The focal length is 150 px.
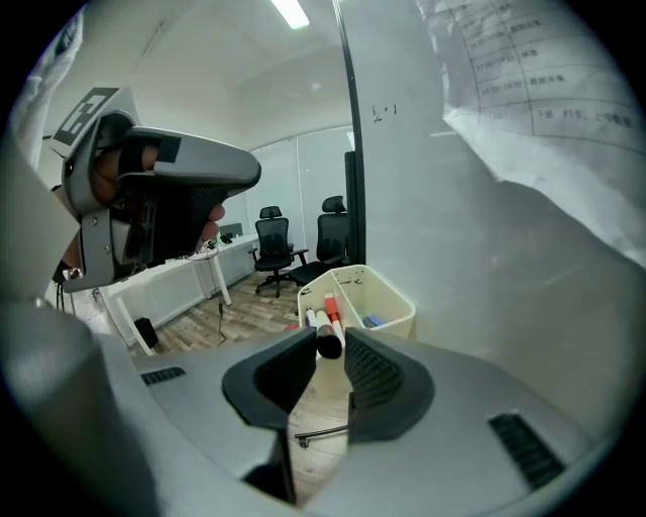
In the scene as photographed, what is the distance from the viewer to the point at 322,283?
0.732ft

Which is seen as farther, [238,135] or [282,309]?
[238,135]

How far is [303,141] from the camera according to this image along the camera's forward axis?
80.38 inches

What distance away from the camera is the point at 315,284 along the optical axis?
22.0 cm

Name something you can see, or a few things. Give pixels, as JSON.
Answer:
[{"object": "tray", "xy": [399, 317]}, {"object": "whiteboard", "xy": [486, 252]}, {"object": "marker", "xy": [328, 343]}]

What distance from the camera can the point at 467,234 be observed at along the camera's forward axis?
0.072m

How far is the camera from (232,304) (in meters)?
1.817

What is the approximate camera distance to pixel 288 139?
6.848 ft

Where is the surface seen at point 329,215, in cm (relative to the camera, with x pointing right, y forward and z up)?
(2.1, 176.3, 47.3)

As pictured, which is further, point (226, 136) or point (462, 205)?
point (226, 136)

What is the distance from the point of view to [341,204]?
1618mm

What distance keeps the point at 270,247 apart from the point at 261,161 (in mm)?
1570

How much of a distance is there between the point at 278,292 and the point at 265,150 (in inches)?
92.74

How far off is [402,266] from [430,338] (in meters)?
0.074

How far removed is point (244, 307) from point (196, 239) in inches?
79.93

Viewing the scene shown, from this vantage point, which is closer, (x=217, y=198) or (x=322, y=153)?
(x=217, y=198)

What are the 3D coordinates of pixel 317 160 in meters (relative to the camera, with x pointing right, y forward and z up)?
(-0.157, 2.084, 1.445)

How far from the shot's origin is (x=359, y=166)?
0.629 feet
